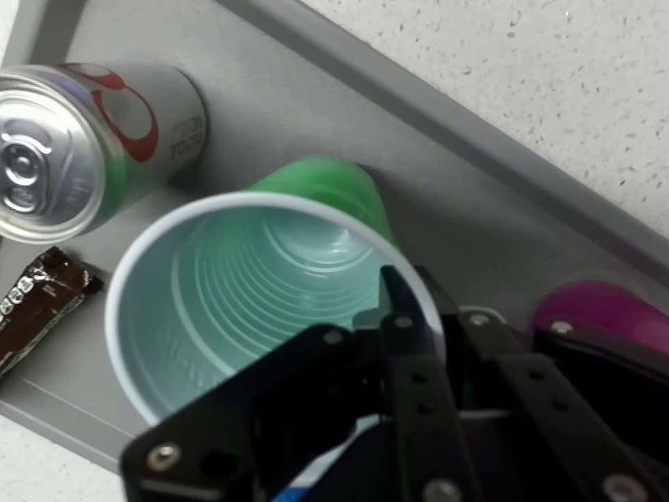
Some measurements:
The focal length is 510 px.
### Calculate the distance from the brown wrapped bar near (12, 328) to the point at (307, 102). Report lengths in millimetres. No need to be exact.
201 mm

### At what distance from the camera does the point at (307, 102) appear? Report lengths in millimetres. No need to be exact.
248 mm

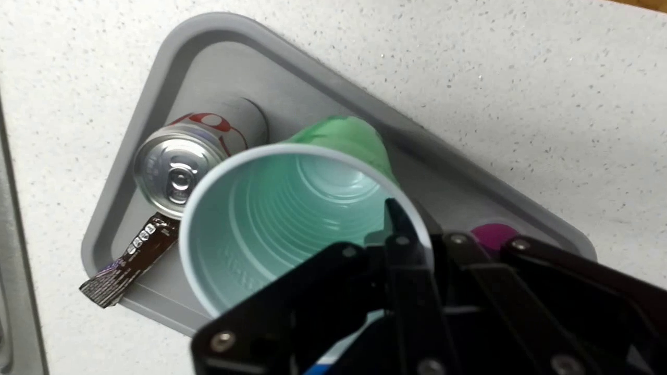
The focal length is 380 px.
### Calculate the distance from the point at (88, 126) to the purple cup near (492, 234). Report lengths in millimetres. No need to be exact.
352 mm

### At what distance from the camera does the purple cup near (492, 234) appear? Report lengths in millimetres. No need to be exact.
327 mm

